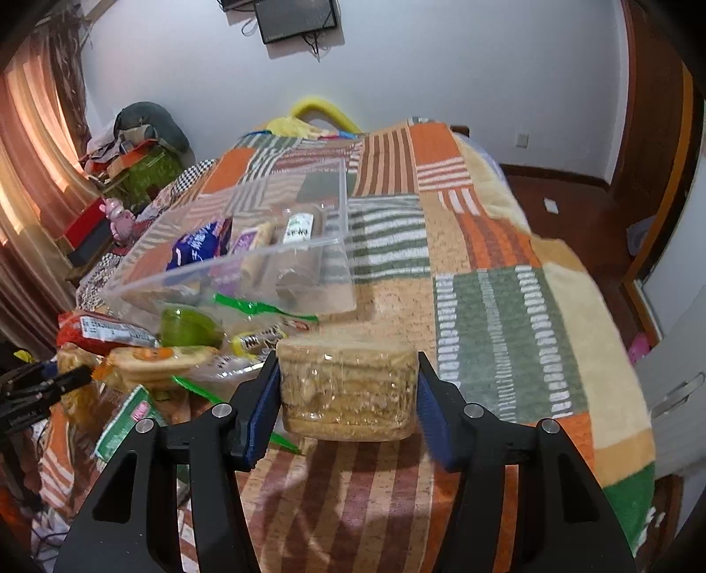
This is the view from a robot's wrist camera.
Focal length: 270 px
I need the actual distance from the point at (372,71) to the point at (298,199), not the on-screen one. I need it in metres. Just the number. 1.341
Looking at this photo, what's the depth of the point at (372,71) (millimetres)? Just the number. 1087
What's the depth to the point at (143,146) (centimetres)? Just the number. 115.7
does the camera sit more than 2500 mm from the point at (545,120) No.
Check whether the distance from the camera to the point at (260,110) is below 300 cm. Yes.
